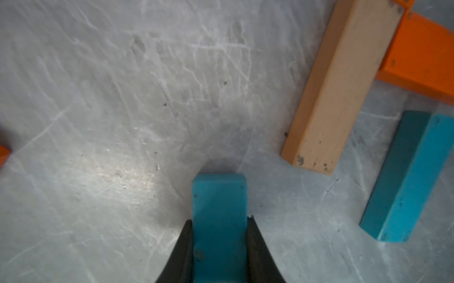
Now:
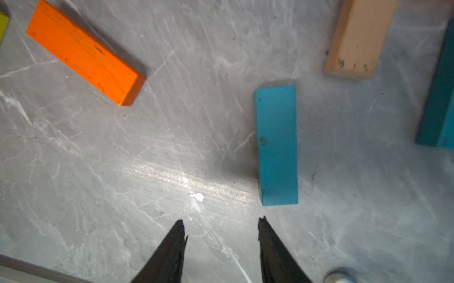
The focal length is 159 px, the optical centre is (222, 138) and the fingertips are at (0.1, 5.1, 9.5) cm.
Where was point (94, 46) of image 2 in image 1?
out of view
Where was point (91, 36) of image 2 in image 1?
out of view
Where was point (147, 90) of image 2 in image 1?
[17, 170]
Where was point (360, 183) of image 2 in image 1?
[306, 264]
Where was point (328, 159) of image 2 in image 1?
[278, 246]
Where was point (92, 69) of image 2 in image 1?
out of view
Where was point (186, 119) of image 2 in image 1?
[92, 210]
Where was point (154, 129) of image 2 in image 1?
[37, 225]
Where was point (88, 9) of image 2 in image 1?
out of view
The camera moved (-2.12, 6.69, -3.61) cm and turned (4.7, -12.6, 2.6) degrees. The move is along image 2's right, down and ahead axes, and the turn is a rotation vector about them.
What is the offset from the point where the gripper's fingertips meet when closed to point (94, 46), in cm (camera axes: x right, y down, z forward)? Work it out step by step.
Match in image 1: out of view, so can't triangulate
Depth ≈ 12.2 cm
Right of the camera ≈ -9.8 cm
Down from the camera ≈ -6.6 cm
From the fingertips = (right, down, depth) − fingertips = (-9.8, -6.6, 12.2) − (0.1, 5.1, 9.5) = (-9.9, -11.7, 2.7) cm
Would the fingertips close on that exact spot? no
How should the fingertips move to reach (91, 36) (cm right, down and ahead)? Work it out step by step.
Match in image 1: out of view, so can't triangulate
Depth ≈ 12.5 cm
Right of the camera ≈ -10.3 cm
Down from the camera ≈ -7.5 cm
From the fingertips = (right, down, depth) − fingertips = (-10.3, -7.5, 12.5) − (0.1, 5.1, 9.5) = (-10.4, -12.6, 3.0) cm
Would the fingertips close on that exact spot? no
